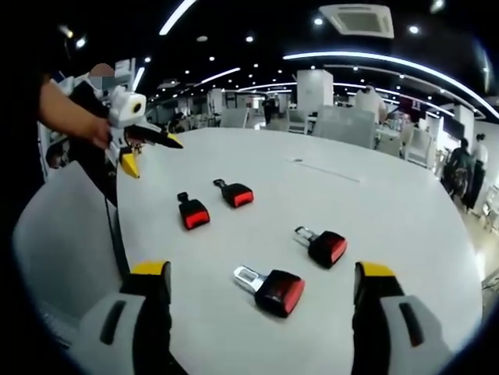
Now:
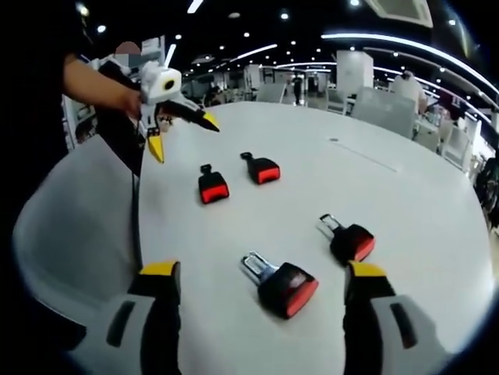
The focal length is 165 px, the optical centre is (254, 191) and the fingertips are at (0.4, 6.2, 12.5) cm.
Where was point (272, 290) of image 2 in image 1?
[268, 294]
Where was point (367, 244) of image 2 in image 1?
[340, 246]
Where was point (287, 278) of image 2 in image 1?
[279, 282]
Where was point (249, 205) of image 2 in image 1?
[230, 227]
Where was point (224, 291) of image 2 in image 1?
[222, 303]
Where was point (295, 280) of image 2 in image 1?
[285, 282]
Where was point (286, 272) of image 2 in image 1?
[276, 277]
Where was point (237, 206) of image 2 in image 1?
[219, 229]
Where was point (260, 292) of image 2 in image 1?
[257, 298]
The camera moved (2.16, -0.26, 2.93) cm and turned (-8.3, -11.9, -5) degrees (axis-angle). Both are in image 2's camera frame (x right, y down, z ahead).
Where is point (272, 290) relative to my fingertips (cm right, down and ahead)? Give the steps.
In image 1: (268, 294)
Lens distortion: too large to triangulate
Depth by eye: about 13.4 cm
Right of the camera: about 1.7 cm
Down from the camera: about 9.2 cm
From the fingertips = (right, down, depth) - fingertips = (1.7, 9.2, 13.4) - (0.4, 6.2, 12.5) = (1.3, 3.0, 0.9) cm
Between the fingers? no
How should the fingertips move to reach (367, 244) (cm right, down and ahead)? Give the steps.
In image 1: (340, 246)
Lens distortion: too large to triangulate
Depth by eye: about 15.6 cm
Right of the camera: about 13.5 cm
Down from the camera: about 6.4 cm
From the fingertips = (right, down, depth) - fingertips = (13.5, 6.4, 15.6) - (0.4, 6.2, 12.5) = (13.1, 0.2, 3.1) cm
Between the fingers? no
